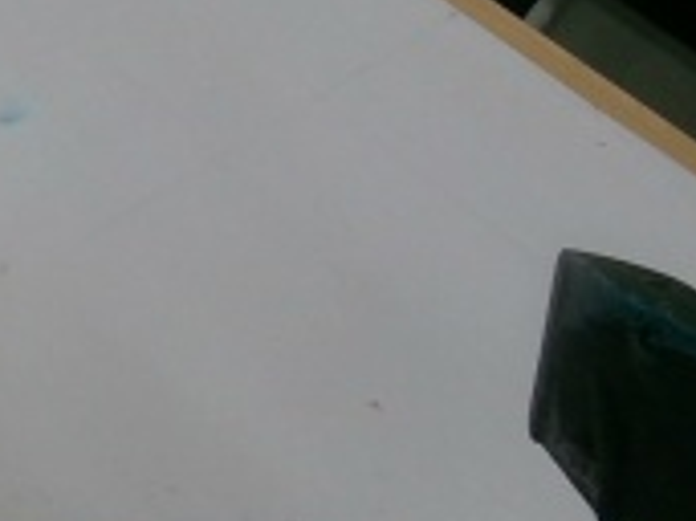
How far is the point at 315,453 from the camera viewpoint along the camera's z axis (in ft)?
0.709

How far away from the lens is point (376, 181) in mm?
313

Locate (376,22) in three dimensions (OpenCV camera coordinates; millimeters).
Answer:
(11, -105, 404)

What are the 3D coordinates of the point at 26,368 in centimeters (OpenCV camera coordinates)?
(-7.2, 2.4, 18.9)

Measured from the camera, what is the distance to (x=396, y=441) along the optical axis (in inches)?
9.18

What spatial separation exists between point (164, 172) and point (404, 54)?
166 millimetres

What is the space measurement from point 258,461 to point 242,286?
55 mm

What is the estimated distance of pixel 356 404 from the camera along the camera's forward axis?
0.235 meters

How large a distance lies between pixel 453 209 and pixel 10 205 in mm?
163

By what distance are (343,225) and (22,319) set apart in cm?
11.8

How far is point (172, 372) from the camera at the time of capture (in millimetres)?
210

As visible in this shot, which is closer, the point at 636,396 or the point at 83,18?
the point at 636,396

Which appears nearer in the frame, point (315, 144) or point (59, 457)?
point (59, 457)

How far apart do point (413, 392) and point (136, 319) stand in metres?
0.080

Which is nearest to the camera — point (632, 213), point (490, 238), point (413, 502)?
point (413, 502)

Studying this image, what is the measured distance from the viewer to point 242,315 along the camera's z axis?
23.5 centimetres

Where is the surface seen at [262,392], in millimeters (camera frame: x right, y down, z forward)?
(-22, 33, 221)

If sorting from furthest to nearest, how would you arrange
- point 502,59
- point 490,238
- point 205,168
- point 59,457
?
point 502,59 → point 490,238 → point 205,168 → point 59,457

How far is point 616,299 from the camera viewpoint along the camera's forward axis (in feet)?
0.304

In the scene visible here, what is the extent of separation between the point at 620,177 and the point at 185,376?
25.9 cm

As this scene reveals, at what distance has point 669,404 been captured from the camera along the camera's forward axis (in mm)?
86

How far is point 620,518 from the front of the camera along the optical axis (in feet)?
0.307

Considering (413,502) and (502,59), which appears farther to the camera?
(502,59)
